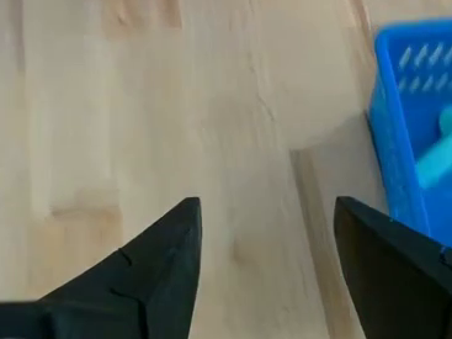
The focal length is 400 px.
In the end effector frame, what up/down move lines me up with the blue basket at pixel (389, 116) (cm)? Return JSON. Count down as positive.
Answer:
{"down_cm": -1.4}
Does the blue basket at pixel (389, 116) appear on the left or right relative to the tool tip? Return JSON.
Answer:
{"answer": "right"}
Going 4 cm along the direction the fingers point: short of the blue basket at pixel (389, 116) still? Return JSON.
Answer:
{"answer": true}
